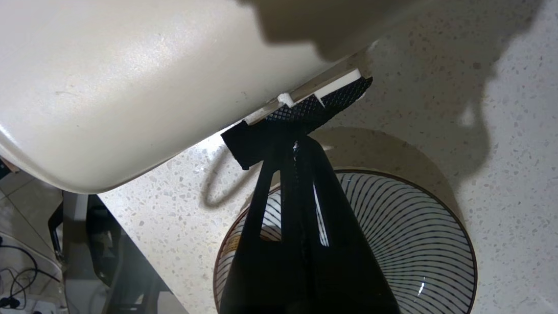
more distant of point (x=95, y=239) / point (x=67, y=166) = point (x=95, y=239)
camera distance point (x=446, y=92) minus point (x=71, y=127) (cm) = 16.1
d(point (x=446, y=92), point (x=71, y=127)) (cm) = 22.6
far object point (x=44, y=45) vs point (x=202, y=303) = point (x=202, y=303)
point (x=423, y=230) depth from viewpoint (cm) = 23.3
